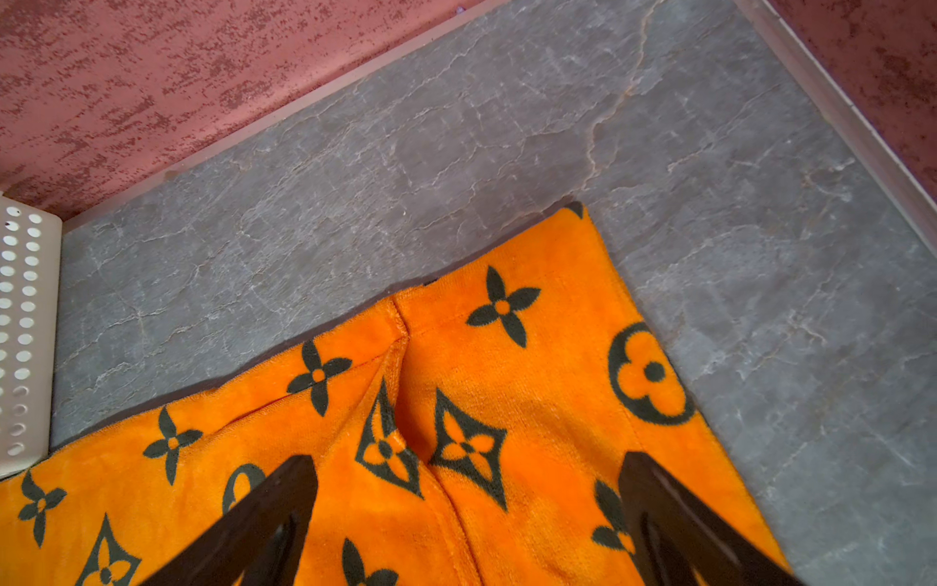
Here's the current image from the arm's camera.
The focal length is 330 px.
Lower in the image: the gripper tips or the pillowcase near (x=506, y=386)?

the gripper tips

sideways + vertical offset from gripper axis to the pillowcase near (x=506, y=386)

29 millimeters right / 69 millimeters down

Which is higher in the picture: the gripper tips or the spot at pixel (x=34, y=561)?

the gripper tips

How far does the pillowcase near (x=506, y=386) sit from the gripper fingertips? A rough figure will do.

approx. 136 millimeters

